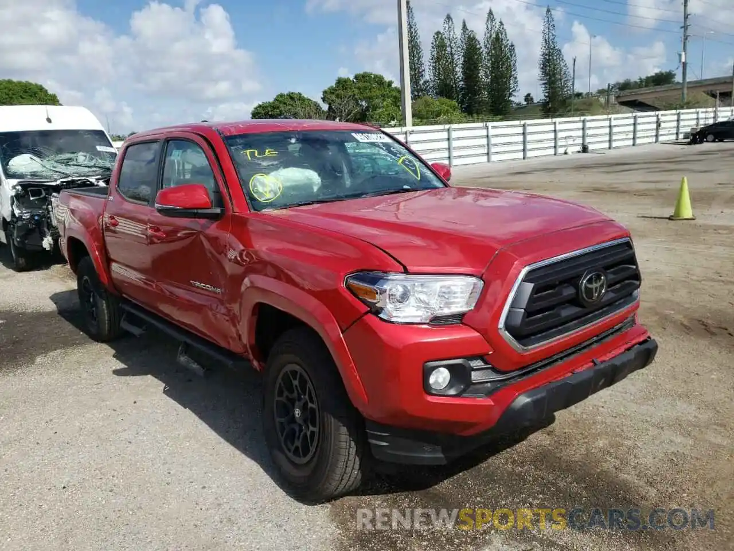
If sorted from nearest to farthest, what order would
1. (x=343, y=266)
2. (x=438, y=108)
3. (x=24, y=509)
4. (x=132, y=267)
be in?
(x=343, y=266) < (x=24, y=509) < (x=132, y=267) < (x=438, y=108)

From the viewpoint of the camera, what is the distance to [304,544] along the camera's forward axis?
9.32 ft

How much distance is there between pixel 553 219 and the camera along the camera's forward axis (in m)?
3.09

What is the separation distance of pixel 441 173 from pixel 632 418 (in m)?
2.20

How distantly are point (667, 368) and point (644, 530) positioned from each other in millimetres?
2045

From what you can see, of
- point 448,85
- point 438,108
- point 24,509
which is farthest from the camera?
point 448,85

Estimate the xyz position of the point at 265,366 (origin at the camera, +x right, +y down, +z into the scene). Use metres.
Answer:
(-0.54, 0.48, 3.34)

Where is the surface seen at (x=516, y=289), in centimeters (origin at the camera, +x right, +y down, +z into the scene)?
(62, 6, 261)

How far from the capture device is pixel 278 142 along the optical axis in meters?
3.99

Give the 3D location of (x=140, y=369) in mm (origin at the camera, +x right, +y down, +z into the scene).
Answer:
(-1868, 772, 5184)

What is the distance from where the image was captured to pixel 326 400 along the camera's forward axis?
9.34 feet

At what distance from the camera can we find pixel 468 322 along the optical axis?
8.46ft

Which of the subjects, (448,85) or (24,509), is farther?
(448,85)

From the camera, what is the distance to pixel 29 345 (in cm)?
598

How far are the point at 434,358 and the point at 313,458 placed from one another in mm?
919

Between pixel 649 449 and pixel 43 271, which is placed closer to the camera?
pixel 649 449

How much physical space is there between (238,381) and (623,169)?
70.0 feet

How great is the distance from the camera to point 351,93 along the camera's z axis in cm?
7931

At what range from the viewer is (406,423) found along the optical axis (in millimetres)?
2617

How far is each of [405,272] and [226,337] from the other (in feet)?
5.06

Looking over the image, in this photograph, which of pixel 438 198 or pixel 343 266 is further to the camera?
pixel 438 198

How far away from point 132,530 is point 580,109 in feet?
277

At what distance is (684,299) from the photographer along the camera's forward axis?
6.15 metres
